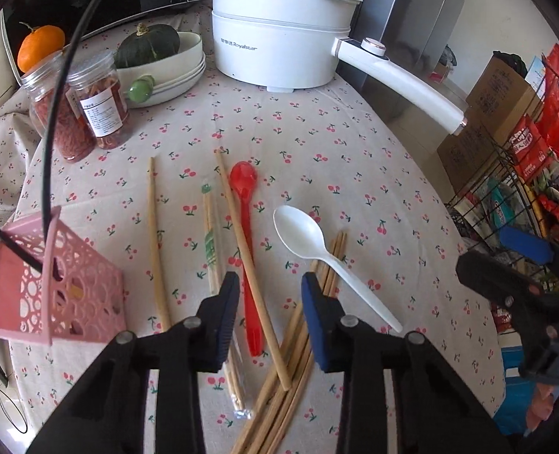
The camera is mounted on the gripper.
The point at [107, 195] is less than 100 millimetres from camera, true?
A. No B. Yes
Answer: A.
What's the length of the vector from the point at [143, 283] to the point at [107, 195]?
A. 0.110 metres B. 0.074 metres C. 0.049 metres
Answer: A.
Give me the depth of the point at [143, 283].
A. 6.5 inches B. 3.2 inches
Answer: A.
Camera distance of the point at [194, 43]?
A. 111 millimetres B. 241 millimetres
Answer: B.
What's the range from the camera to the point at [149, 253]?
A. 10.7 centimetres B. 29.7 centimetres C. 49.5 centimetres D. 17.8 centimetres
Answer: D.
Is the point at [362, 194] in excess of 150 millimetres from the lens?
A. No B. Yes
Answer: B.
